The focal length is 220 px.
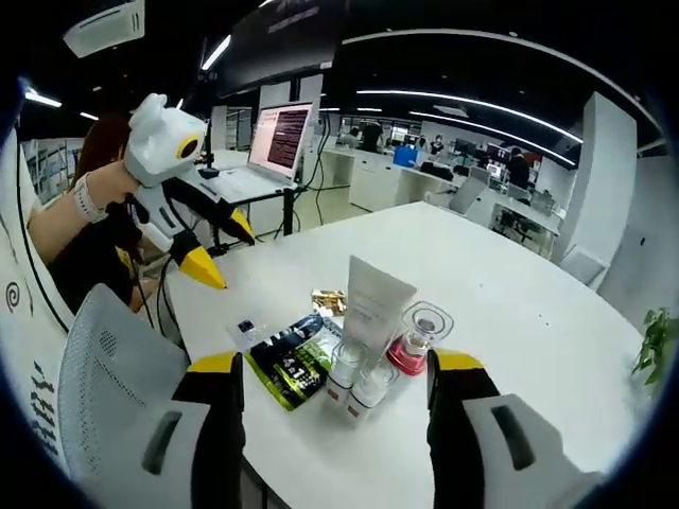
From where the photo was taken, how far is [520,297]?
451 millimetres

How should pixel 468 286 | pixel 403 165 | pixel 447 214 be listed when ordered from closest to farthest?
pixel 468 286
pixel 447 214
pixel 403 165

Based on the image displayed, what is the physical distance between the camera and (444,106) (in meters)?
4.079

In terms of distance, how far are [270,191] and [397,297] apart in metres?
0.479

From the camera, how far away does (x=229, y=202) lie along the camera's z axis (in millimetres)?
472

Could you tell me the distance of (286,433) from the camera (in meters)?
0.192

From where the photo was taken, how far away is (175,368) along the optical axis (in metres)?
0.218

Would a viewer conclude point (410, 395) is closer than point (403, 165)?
Yes

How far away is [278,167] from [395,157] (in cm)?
237.0

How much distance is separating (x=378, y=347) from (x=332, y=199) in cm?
326.0

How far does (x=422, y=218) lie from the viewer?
872 millimetres

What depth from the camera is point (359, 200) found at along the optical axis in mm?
3057

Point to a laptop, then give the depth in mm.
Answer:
[278, 143], 603 mm

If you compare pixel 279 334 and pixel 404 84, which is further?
pixel 404 84

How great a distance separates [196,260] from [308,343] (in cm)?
20.5

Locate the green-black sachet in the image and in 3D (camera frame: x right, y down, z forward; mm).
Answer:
[295, 361], at (-57, 148, 283)

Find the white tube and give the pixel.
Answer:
[373, 301]

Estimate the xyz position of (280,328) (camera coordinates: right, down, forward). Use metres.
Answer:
(-0.089, 0.117, 0.336)

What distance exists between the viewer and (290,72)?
39.1 centimetres

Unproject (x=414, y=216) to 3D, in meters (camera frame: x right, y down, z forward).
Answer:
(0.322, -0.157, 0.879)
